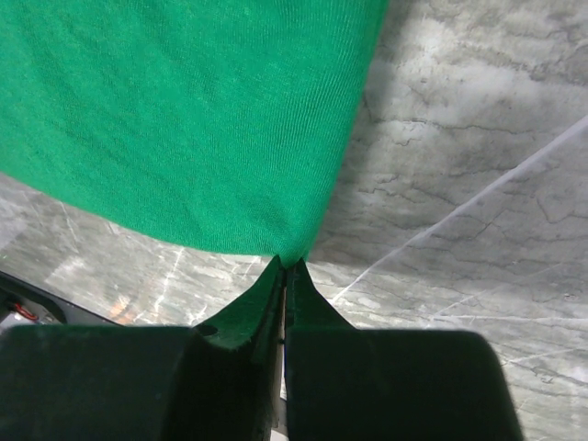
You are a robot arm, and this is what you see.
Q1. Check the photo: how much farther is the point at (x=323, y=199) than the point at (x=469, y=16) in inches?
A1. It's 1.7 inches farther away.

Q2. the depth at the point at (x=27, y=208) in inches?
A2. The point at (x=27, y=208) sits about 9.4 inches away.

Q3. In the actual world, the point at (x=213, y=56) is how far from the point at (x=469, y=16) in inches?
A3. It comes to 2.4 inches.

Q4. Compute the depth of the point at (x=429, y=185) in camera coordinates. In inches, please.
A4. 4.2 inches.

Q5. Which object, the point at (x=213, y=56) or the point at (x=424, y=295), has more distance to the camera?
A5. The point at (x=424, y=295), by depth.

